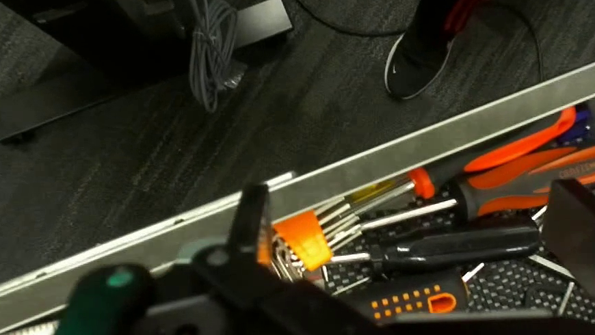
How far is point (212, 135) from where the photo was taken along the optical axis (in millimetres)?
1077

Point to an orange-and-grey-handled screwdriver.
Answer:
(544,179)

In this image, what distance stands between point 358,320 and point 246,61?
3.444ft

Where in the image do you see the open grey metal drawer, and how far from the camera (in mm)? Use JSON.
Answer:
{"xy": [478, 124], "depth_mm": 273}

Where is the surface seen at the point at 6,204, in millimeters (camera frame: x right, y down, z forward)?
(-579, 75, 1061)

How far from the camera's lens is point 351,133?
3.548ft

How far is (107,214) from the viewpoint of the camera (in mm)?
1060

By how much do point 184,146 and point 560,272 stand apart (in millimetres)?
867

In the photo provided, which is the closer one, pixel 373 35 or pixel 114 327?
pixel 114 327

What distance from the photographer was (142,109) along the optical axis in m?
1.08

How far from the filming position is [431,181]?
29.6 cm

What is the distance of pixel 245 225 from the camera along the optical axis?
5.12 inches

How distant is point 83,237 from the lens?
105.6 cm

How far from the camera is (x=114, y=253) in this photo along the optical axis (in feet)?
0.86

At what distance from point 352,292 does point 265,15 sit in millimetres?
872

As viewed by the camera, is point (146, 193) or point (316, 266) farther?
point (146, 193)

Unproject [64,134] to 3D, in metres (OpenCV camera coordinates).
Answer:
(-0.470, -0.066, 1.072)

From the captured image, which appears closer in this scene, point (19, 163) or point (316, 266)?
point (316, 266)

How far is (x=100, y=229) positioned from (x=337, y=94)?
0.56 m
